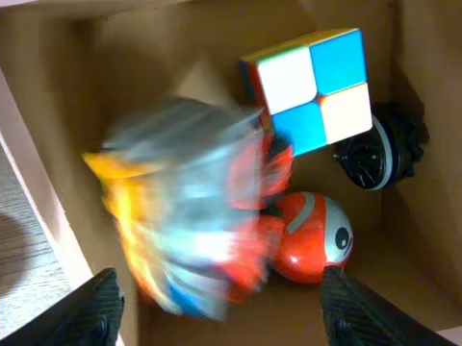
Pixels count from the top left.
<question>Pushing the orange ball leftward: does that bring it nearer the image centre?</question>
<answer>Yes</answer>
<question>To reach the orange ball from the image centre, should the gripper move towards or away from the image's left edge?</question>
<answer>Away from</answer>
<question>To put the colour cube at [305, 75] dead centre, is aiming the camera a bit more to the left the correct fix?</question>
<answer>No</answer>
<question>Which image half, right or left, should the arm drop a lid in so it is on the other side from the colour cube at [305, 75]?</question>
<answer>Left</answer>
